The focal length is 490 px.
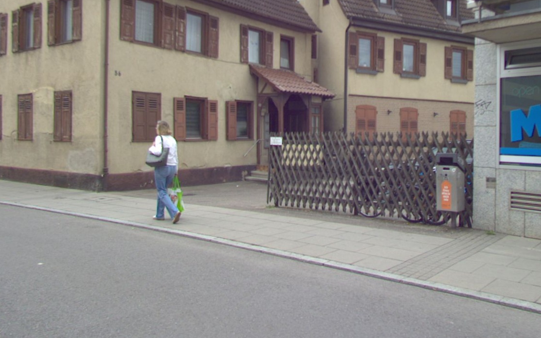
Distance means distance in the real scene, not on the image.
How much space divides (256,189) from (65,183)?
17.8 ft

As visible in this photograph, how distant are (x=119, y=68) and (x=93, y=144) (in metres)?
2.12

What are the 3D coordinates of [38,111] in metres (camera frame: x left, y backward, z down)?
(6.96, -15.01, -1.72)

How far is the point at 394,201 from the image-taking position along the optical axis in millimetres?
8481

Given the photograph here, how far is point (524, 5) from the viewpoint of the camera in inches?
262

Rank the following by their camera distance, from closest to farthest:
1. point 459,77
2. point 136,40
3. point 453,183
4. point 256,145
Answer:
point 453,183
point 136,40
point 256,145
point 459,77

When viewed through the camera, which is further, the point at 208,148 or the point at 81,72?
the point at 208,148

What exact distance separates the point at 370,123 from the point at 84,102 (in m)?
11.1

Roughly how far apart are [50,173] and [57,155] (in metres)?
0.56

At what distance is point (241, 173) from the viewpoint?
17272 millimetres

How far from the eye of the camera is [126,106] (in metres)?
13.7

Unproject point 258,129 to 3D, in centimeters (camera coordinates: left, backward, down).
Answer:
(42, -1790, -144)

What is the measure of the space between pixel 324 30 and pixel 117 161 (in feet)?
36.8

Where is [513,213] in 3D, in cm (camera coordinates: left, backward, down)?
(-352, -687, 63)

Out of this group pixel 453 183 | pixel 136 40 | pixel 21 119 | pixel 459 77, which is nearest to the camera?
pixel 453 183

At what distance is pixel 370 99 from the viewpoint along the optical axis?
1975 cm

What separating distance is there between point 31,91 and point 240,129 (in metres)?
6.70

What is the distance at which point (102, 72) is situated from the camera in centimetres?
1303

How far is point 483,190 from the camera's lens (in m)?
7.17

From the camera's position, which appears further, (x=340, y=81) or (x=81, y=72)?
(x=340, y=81)

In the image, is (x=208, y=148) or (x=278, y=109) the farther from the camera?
(x=278, y=109)

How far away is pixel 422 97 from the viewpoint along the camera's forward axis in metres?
21.0

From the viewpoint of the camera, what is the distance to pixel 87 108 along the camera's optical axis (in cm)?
1335
